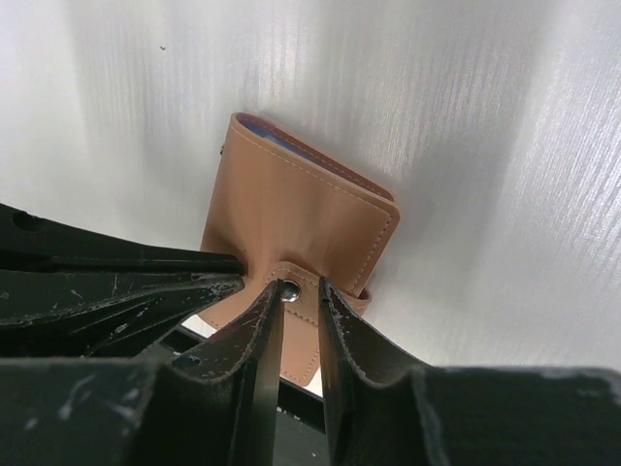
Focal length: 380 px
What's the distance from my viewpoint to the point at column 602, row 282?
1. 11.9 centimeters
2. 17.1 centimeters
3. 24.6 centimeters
1. 11.9 centimeters
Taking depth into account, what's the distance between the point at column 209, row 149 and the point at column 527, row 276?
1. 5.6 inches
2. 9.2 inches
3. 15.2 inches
1. 5.6 inches
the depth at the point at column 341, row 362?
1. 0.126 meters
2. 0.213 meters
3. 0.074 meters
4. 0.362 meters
3. 0.074 meters
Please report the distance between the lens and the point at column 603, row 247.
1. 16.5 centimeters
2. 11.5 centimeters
2. 11.5 centimeters
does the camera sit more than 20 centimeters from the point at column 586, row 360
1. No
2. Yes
1. No
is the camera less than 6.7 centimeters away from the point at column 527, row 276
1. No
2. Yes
1. No
